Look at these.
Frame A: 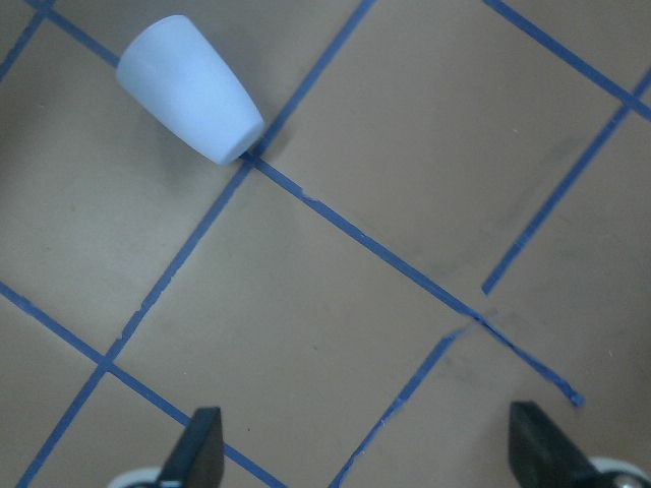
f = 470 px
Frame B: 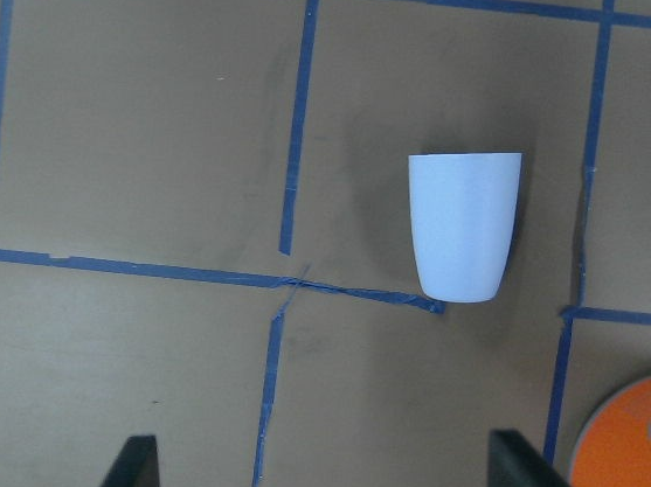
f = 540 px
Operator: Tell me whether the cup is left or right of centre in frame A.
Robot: left
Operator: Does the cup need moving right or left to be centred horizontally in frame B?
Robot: left
